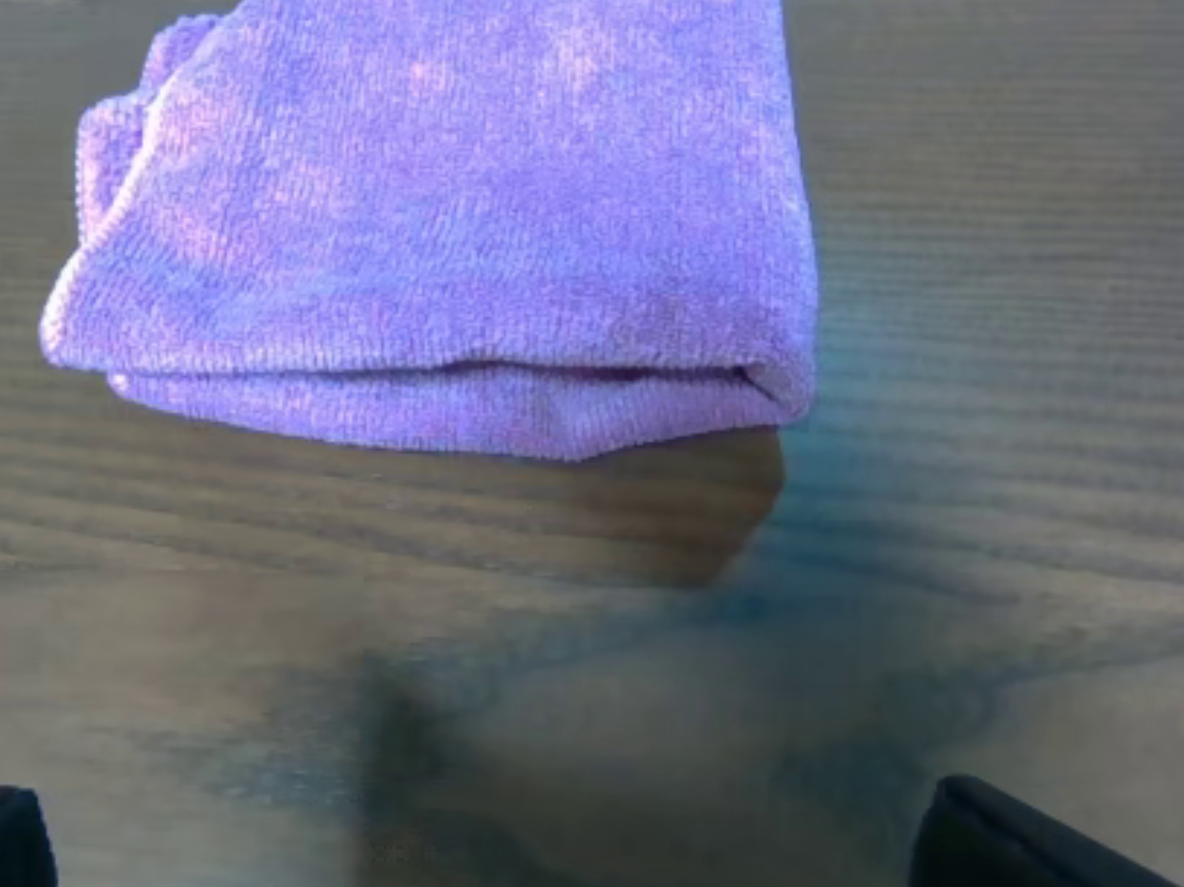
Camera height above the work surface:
18 cm
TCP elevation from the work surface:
8 cm
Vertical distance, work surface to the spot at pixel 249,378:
3 cm
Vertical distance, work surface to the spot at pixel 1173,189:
0 cm
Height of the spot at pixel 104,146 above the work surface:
3 cm
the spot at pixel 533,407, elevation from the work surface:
2 cm
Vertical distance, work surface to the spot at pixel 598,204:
4 cm
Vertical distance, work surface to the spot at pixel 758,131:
4 cm
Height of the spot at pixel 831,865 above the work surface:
0 cm
